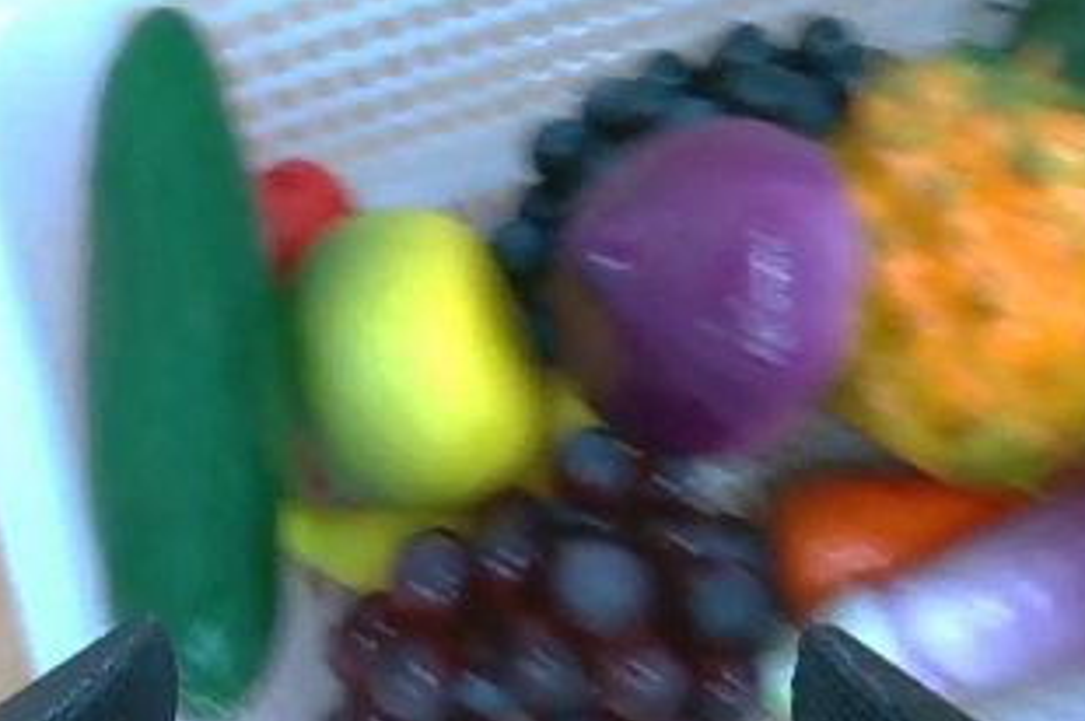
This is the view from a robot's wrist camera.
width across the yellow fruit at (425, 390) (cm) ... 5.4
